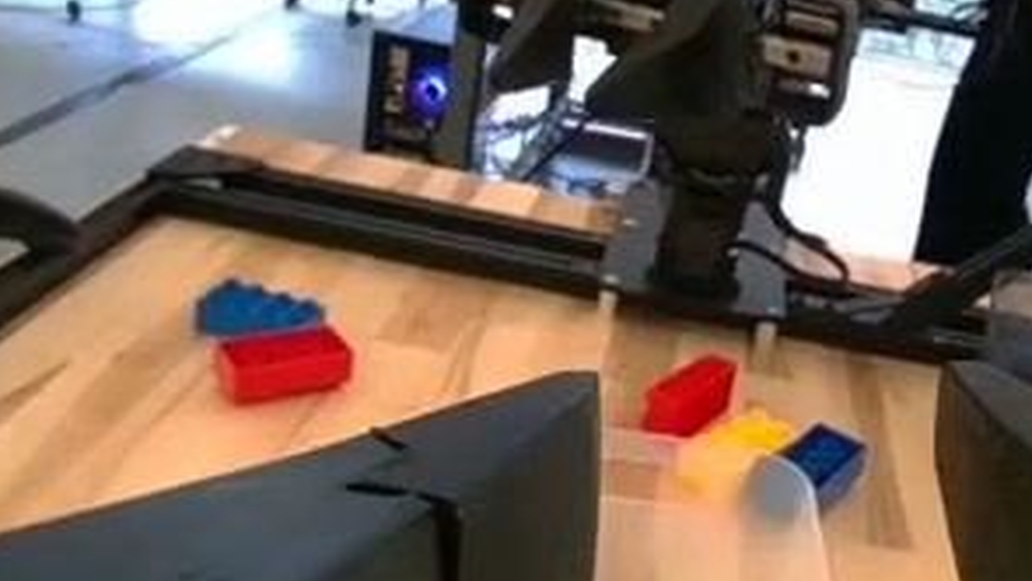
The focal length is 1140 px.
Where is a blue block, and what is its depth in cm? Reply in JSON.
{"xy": [246, 309], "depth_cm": 64.2}
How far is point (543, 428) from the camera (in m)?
0.089
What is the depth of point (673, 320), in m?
0.764
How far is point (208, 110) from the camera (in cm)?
330.2
